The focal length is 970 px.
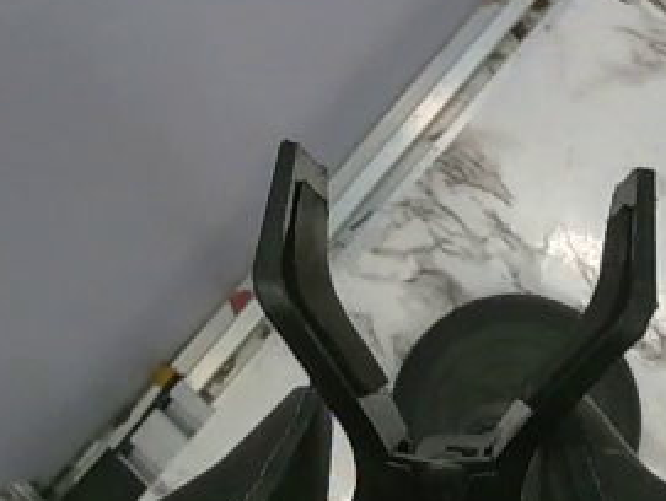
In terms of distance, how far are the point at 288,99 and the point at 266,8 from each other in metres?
0.06

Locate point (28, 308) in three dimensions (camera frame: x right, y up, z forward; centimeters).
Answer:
(-11.2, -2.2, 38.0)

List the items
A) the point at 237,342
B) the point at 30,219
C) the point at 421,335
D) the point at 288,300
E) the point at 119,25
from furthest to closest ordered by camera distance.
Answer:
the point at 237,342 → the point at 421,335 → the point at 30,219 → the point at 119,25 → the point at 288,300

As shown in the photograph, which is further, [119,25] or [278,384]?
[278,384]

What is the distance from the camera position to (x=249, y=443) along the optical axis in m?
0.12

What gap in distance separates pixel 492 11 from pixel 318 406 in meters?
0.37

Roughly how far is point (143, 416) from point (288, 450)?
1.294ft

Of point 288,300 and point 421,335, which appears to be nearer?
point 288,300

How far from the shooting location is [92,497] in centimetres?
48.9

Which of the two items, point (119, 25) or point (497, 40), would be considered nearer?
point (119, 25)

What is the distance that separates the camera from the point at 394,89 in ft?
1.56

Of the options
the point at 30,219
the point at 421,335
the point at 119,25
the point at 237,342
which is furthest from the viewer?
the point at 237,342

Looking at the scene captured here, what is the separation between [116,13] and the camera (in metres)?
0.30

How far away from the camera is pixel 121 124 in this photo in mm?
342

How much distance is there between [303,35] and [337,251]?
0.365 feet

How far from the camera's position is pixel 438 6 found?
0.45m

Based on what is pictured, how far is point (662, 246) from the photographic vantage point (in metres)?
0.41

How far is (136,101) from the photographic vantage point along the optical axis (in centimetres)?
33.9

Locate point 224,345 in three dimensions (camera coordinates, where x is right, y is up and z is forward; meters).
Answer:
(-0.051, -0.047, 0.484)

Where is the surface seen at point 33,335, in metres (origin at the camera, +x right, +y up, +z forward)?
(-0.115, -0.034, 0.397)

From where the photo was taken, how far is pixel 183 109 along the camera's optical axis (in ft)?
1.19

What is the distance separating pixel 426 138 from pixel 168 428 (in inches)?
7.39
